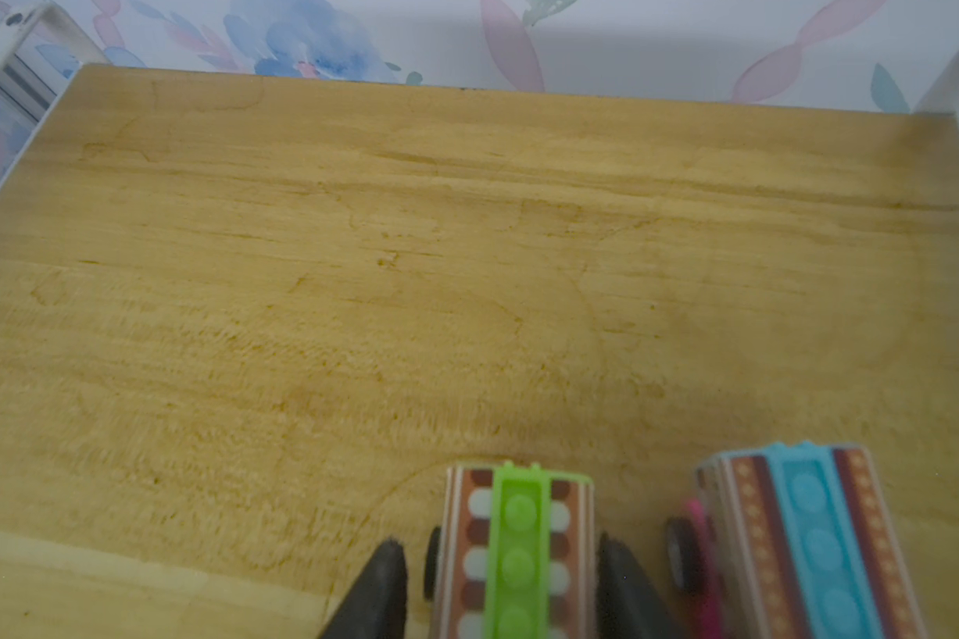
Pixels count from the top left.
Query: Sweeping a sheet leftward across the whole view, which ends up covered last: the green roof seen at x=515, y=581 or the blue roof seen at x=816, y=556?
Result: The green roof
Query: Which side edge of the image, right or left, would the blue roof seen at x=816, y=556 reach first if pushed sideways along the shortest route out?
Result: Right
